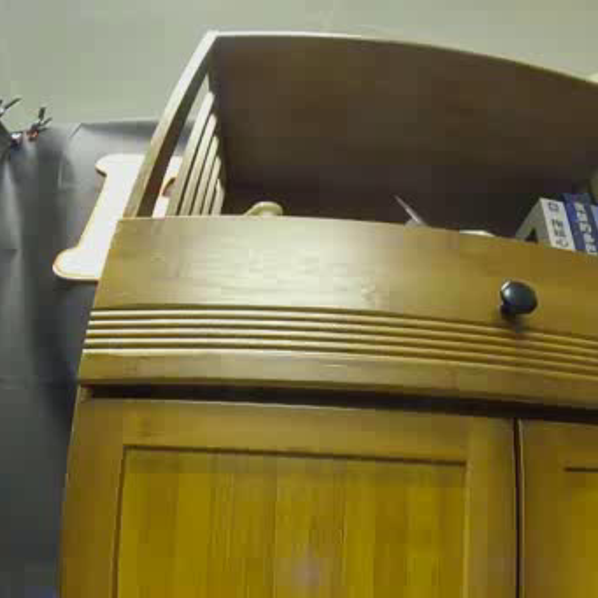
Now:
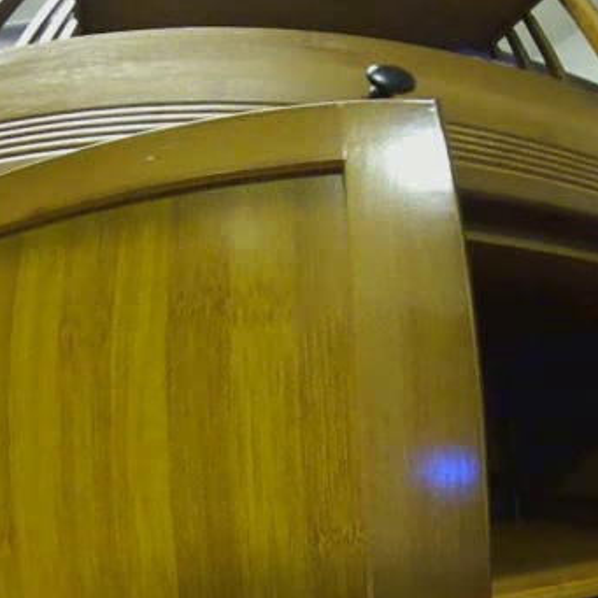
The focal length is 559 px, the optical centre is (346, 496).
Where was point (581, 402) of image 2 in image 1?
out of view
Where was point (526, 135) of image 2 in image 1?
out of view
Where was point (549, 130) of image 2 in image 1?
out of view
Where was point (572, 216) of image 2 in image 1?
out of view
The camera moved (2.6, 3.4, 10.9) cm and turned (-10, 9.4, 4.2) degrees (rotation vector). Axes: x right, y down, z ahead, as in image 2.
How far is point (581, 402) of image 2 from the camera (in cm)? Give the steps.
Same point in image 1: out of view, so can't triangulate
Depth by eye ≈ 52.0 cm
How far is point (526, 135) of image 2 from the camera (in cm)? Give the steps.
Same point in image 1: out of view, so can't triangulate
Depth by eye ≈ 25.6 cm
